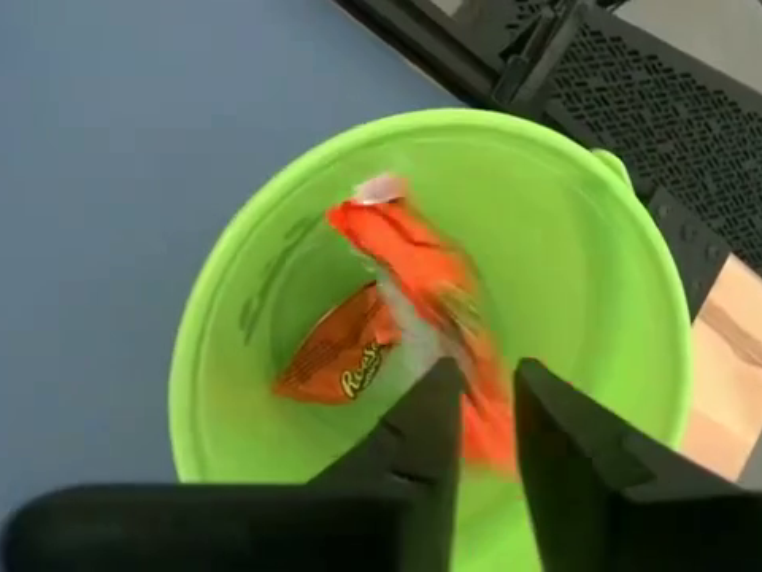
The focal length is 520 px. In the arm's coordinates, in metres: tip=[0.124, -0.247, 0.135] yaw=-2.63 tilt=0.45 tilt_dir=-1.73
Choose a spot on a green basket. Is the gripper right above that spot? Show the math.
Green basket: pixel (629, 272)
Going straight down, the gripper lands at: (394, 331)
Gap right in the picture ≈ 0.061 m
Gap up in the picture ≈ 0.024 m
Picture right, in the arm's axes = (cos(yaw), sin(yaw)) = (cos(-2.63), sin(-2.63)) = (-0.872, -0.490)
Picture up, in the arm's axes = (-sin(yaw), cos(yaw)) = (0.490, -0.872)
Move = gap right · picture right + gap up · picture up = 0.061 · (-0.872, -0.490) + 0.024 · (0.490, -0.872) = (-0.041, -0.051) m
New position = tip + move = (0.124, -0.247) + (-0.041, -0.051) = (0.083, -0.298) m
Distance to move = √((-0.041)² + (-0.051)²) = 0.065 m
Lined up (within 0.02 m)? 0.065 ≥ 0.02, so no
